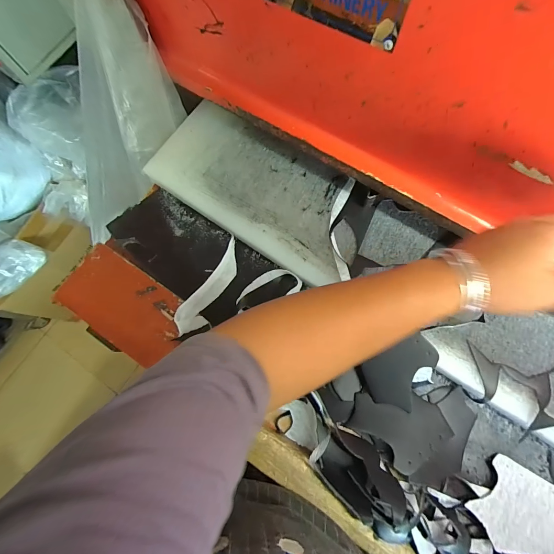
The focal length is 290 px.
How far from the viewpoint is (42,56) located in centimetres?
77.5

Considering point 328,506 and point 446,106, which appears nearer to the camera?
point 446,106

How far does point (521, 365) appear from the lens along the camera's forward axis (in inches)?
15.44

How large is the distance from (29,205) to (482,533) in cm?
136.0

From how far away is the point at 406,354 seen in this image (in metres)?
0.40

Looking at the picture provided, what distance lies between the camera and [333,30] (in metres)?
0.28

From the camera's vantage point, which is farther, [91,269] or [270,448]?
[91,269]

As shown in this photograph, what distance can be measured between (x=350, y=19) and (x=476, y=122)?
0.503 feet

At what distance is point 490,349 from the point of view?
15.74 inches

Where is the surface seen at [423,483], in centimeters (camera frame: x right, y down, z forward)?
(18.4, 25.9, 36.6)

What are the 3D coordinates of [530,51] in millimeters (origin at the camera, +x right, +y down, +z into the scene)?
(187, -167, 215)

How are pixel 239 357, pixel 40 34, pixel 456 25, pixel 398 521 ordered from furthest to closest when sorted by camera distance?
pixel 40 34, pixel 398 521, pixel 456 25, pixel 239 357

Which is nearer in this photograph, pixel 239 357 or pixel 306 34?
pixel 239 357

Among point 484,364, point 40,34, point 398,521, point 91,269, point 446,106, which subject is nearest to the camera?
point 446,106

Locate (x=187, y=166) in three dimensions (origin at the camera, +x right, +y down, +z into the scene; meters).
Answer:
(-0.147, -0.182, 0.479)

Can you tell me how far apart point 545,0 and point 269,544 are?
396mm

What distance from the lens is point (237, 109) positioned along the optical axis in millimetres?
445

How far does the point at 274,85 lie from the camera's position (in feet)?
1.26

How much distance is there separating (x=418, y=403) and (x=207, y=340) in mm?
347

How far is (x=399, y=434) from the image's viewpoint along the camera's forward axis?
0.39 metres

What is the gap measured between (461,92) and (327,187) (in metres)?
0.22

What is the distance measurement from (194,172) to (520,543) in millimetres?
655

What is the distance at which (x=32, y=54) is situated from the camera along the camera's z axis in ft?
2.44
